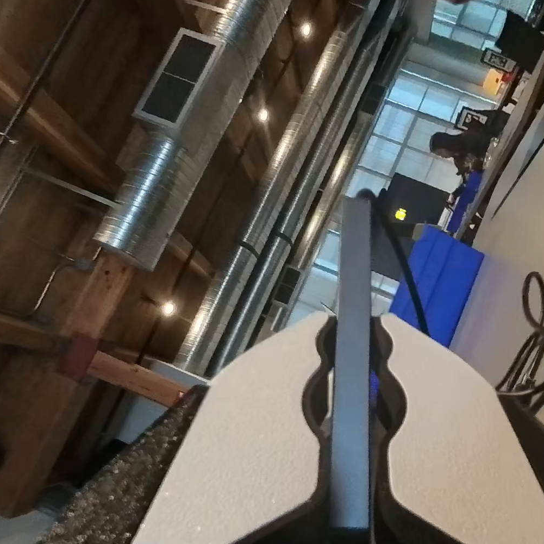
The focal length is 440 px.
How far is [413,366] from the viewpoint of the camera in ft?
0.305

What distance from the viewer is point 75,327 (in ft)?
11.919

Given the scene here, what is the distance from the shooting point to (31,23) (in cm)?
307.9

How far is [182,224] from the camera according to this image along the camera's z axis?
4.833 metres

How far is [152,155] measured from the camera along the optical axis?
3.190m

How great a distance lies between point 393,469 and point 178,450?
0.124 ft

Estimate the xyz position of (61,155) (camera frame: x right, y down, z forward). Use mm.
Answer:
(-1304, -703, 3322)

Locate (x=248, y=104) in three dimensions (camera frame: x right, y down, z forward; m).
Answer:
(-0.156, -1.658, 4.970)

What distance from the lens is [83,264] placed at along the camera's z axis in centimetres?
367.8

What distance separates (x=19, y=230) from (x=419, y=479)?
3728 mm

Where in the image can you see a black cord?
[404,264]

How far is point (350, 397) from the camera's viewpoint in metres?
0.105

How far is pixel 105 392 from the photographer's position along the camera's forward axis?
4.361 m
